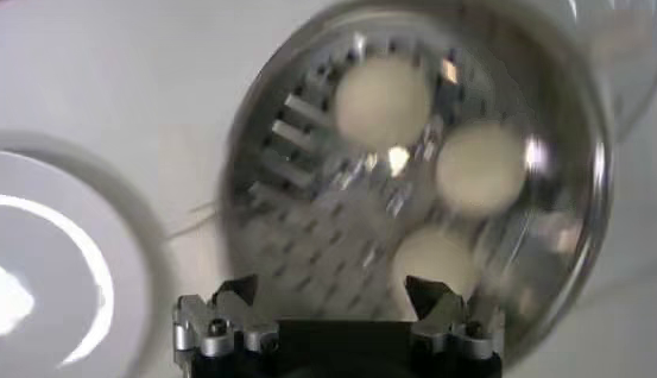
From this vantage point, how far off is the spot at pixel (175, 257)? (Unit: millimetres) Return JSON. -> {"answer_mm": 447}
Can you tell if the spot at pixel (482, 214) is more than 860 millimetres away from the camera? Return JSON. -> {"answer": false}
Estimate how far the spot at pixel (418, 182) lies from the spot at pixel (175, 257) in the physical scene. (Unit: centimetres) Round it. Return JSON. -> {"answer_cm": 29}
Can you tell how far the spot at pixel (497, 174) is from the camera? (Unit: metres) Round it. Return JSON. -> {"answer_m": 0.31}
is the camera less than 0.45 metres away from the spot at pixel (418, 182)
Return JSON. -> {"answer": true}
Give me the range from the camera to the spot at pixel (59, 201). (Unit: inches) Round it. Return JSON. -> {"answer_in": 16}
